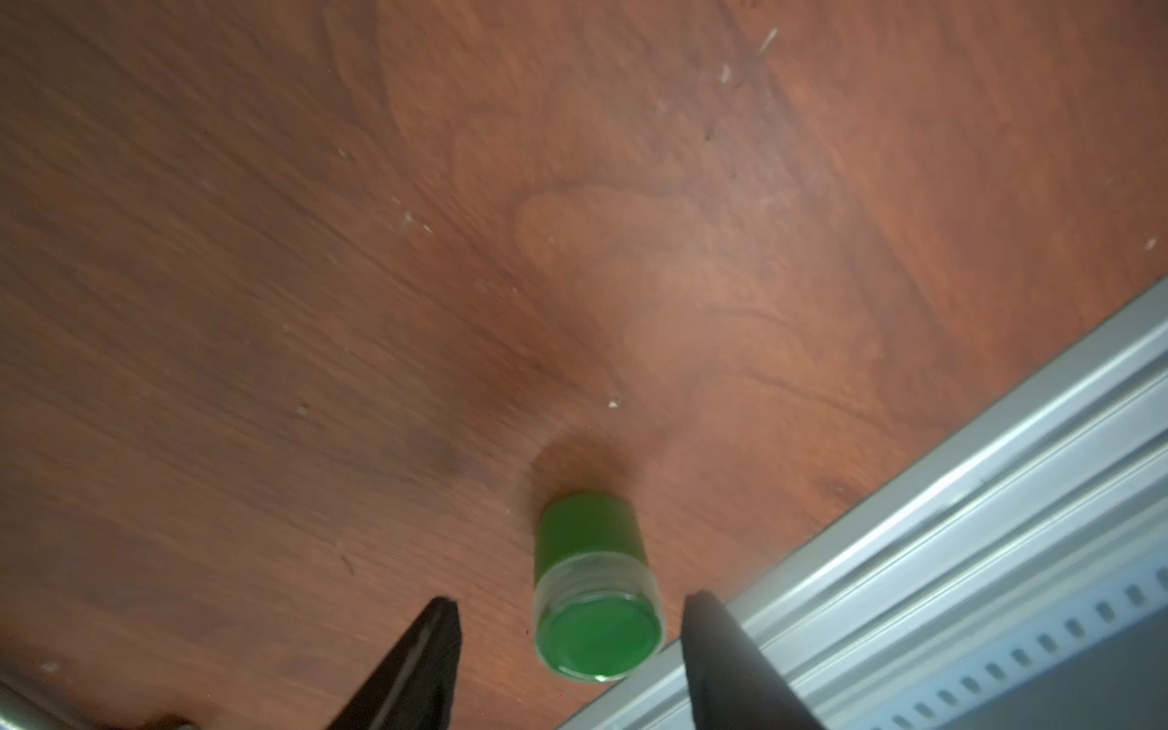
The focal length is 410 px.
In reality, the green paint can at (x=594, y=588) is 1.3 inches wide.
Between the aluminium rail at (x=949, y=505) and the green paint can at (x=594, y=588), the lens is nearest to the green paint can.
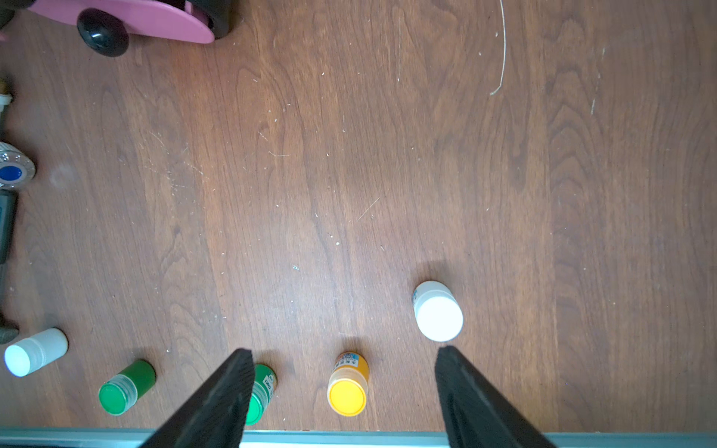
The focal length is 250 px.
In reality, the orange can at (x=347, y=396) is 1.3 inches wide.
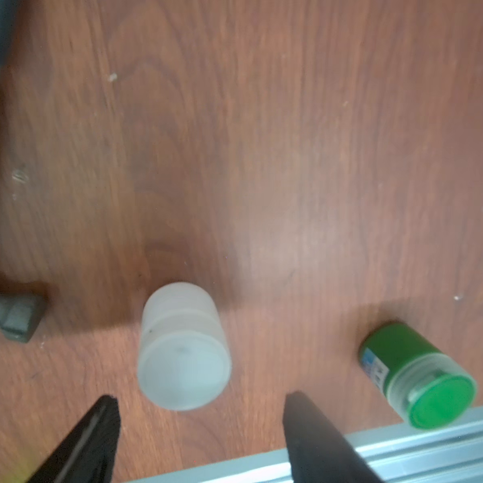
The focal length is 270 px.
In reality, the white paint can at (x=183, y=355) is 1.2 inches wide.
